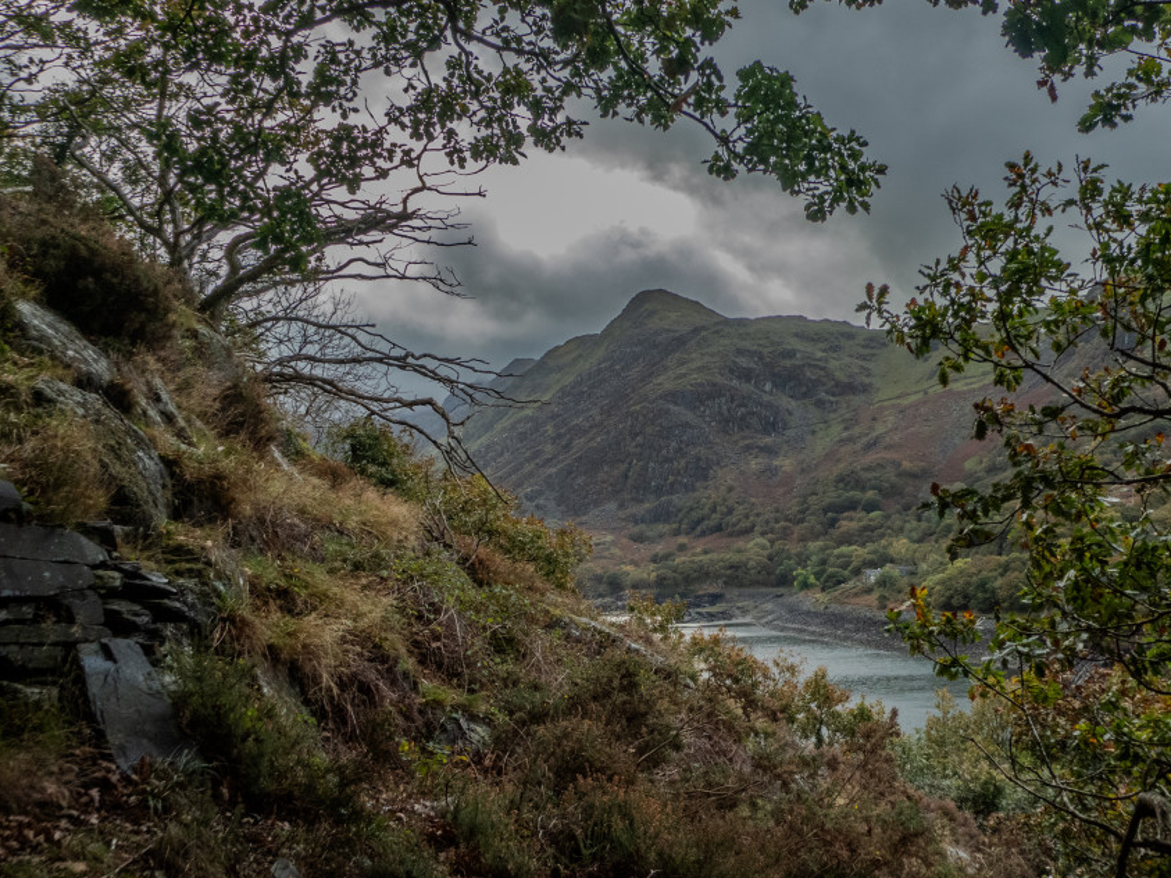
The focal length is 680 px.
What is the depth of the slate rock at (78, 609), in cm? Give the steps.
Edge pixels: (56, 600), (101, 600)
Physical span ≈ 27.0 cm
Span in pixels = 101 - 56 = 45 px
Depth = focal length · physical span / span in pixels = 680 · 27.0 / 45 = 408.0 cm
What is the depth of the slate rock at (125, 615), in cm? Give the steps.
Edge pixels: (104, 617), (152, 617)
Physical span ≈ 30.2 cm
Span in pixels = 152 - 104 = 48 px
Depth = focal length · physical span / span in pixels = 680 · 30.2 / 48 = 427.8 cm
